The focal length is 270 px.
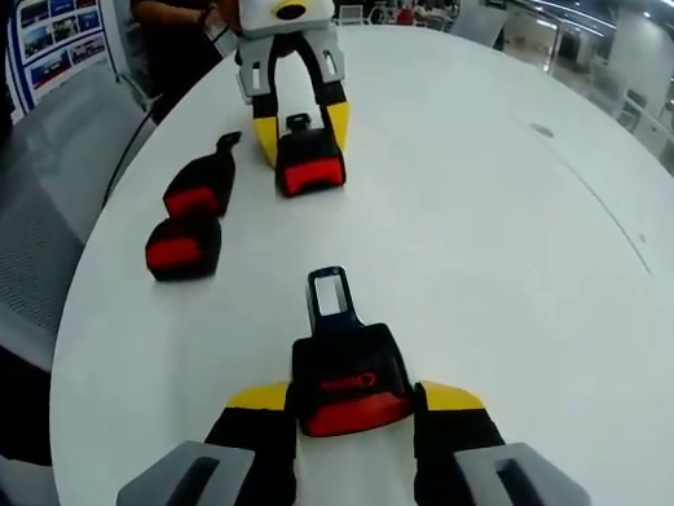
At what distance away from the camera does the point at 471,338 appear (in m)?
0.131

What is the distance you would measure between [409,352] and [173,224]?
16.5 cm

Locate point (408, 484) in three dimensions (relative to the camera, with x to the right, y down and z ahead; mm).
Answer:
(32, 105, 88)

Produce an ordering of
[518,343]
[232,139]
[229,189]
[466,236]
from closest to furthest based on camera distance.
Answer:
1. [518,343]
2. [466,236]
3. [229,189]
4. [232,139]

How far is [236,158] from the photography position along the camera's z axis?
0.262 meters

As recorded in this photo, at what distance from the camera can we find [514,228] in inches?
7.02

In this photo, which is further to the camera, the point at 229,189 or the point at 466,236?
the point at 229,189

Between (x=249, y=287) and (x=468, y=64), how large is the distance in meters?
0.740

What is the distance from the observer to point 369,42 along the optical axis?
2.225 ft

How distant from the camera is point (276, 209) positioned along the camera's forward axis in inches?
8.07

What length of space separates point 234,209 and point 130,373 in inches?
5.86

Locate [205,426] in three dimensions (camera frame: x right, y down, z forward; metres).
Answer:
(-0.070, 0.089, 0.109)

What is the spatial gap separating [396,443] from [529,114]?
49.9 centimetres

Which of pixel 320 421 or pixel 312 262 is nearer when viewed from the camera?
pixel 320 421

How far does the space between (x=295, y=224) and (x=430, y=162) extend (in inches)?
5.42

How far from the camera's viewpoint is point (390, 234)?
0.180 m

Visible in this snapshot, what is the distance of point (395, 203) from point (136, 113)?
0.482 m

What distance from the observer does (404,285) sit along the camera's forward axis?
156 mm

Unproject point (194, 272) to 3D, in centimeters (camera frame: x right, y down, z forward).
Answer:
(-9.1, 1.1, 15.9)

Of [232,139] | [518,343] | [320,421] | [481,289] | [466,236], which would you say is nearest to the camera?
[320,421]

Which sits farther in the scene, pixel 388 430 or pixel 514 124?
pixel 514 124

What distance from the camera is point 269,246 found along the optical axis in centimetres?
18.1

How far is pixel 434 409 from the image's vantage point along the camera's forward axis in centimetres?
7.8
